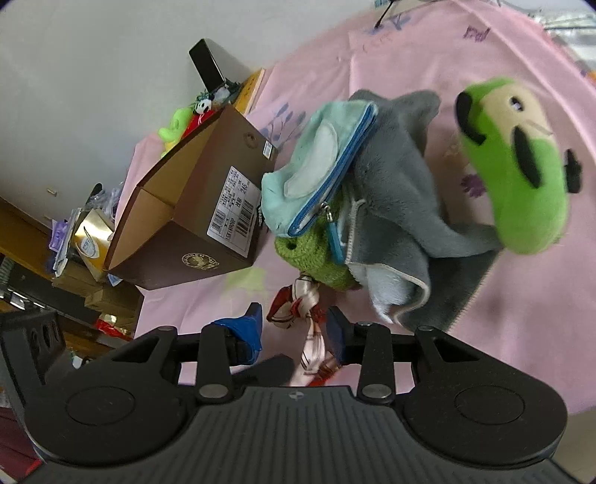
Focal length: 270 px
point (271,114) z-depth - 20 in
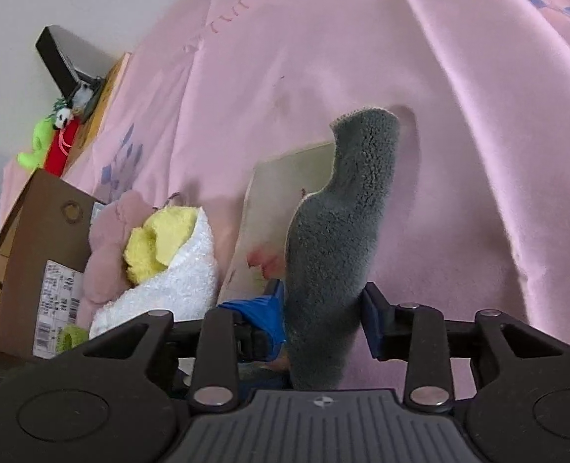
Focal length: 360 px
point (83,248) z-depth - 14 in
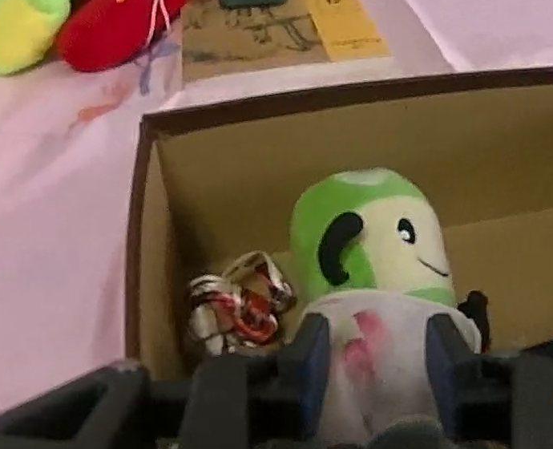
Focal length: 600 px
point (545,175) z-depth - 14 in
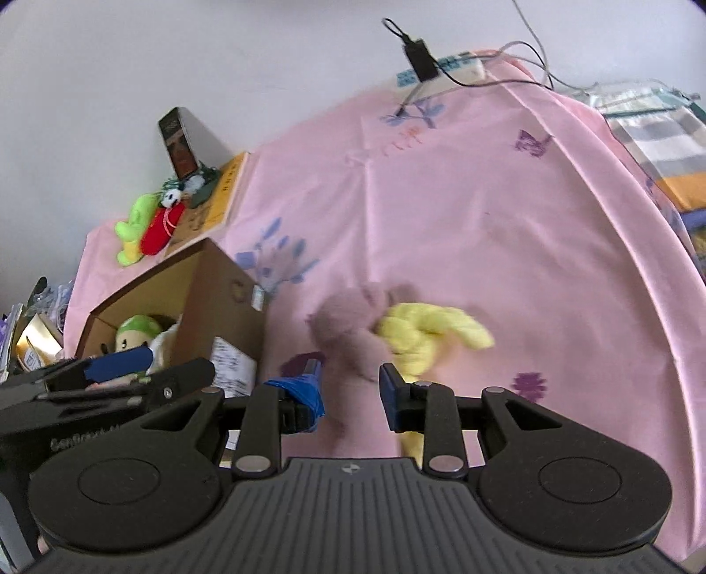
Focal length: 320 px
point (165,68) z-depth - 19 in
